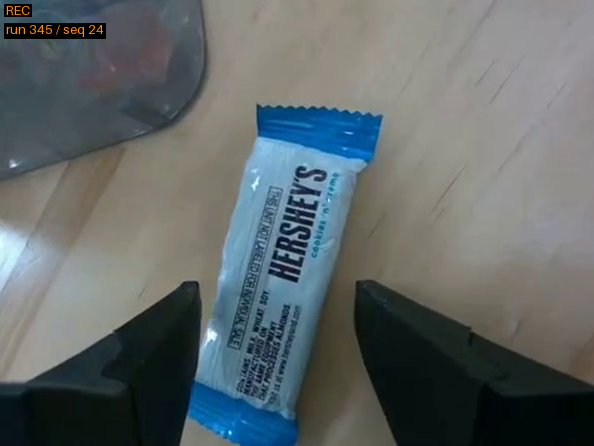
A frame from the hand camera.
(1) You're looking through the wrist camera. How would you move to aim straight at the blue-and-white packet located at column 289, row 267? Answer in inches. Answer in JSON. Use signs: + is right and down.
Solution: {"right_in": 0.0, "down_in": -0.5}
